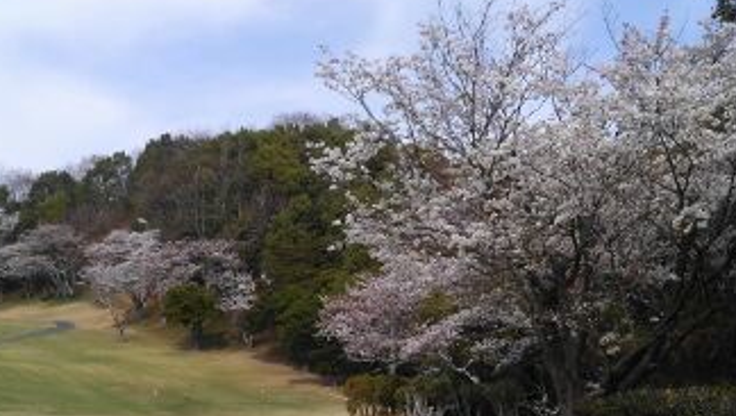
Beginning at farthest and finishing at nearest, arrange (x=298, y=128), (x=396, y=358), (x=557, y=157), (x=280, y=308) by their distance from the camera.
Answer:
(x=298, y=128)
(x=280, y=308)
(x=396, y=358)
(x=557, y=157)

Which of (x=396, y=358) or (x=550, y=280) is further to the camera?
(x=396, y=358)

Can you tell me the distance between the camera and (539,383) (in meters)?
27.1

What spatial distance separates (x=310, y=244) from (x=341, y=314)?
13941mm

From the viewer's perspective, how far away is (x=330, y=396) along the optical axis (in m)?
46.9

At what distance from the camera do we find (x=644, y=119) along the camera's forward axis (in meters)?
17.1

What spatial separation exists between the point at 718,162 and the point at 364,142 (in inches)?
250

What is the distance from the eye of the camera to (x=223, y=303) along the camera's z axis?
6045 centimetres

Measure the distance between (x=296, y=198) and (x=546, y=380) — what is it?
34.5 m

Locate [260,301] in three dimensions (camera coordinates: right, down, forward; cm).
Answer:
(-599, 516, 5586)

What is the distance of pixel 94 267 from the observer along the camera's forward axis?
6905 centimetres

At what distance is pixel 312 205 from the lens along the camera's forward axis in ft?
190

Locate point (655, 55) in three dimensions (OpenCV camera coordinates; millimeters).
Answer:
(5335, -2825, 19783)

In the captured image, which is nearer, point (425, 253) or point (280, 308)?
point (425, 253)

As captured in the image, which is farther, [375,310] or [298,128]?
[298,128]

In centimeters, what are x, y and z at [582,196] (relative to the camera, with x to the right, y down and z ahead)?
(365, -18, 1787)

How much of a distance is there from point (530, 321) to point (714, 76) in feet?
18.2

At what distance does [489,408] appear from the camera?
28.4 meters

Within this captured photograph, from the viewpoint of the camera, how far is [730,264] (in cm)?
1962

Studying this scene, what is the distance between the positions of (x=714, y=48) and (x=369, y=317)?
2288 cm

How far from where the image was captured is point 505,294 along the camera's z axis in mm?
20506

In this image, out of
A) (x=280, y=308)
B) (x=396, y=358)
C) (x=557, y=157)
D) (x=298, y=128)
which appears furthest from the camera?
(x=298, y=128)

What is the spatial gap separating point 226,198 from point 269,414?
1204 inches
